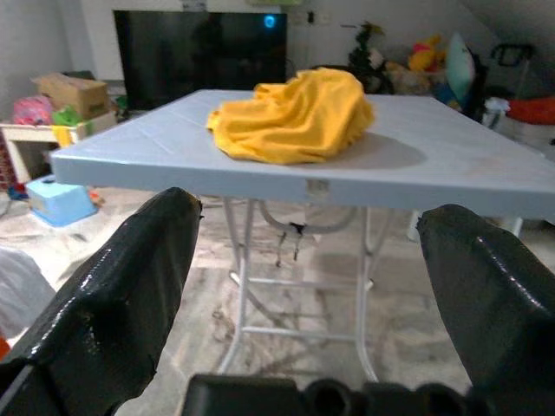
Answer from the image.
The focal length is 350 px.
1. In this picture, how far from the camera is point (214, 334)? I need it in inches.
47.5 in
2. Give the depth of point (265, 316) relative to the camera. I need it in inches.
50.6 in
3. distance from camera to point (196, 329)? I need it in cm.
122.7 cm
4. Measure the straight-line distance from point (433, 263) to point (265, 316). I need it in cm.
125.5 cm
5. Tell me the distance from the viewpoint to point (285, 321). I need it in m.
1.266 m
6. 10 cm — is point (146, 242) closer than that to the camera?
Yes
